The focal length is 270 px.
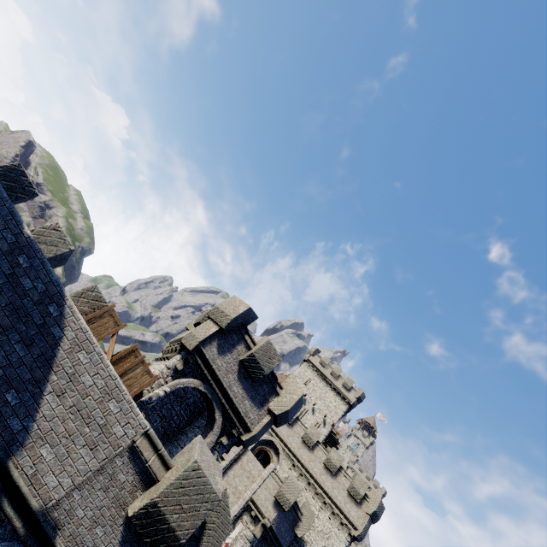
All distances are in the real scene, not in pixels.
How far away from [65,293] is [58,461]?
401cm

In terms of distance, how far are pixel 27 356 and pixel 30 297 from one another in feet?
4.87

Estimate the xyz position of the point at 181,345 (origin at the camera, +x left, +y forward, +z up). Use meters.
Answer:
(4.45, 13.26, -3.50)

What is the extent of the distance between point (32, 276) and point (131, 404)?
167 inches

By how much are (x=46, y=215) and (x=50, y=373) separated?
8829 cm

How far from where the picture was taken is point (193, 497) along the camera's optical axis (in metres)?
7.01

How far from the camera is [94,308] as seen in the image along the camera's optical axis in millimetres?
11242

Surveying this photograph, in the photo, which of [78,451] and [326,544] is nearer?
[78,451]

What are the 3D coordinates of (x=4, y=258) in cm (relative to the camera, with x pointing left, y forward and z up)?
(683, 695, 38)

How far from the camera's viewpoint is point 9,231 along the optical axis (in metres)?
7.15

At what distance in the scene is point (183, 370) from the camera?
41.4 feet

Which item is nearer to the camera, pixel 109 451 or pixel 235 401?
pixel 109 451

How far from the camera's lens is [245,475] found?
75.0ft

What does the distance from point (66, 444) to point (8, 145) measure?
96.5 m

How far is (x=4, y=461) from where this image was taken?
19.5 feet

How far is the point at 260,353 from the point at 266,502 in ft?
53.2

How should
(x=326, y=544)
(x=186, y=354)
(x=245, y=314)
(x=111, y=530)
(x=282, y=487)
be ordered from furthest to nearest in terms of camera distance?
(x=326, y=544), (x=282, y=487), (x=245, y=314), (x=186, y=354), (x=111, y=530)

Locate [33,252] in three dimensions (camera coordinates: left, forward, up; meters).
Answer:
(6.38, 7.28, 0.56)

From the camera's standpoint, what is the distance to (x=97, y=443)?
684cm

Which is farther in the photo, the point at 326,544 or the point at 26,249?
the point at 326,544

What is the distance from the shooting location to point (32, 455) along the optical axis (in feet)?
20.4

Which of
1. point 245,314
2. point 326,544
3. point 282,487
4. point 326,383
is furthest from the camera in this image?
point 326,383

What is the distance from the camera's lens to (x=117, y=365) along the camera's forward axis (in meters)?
10.8
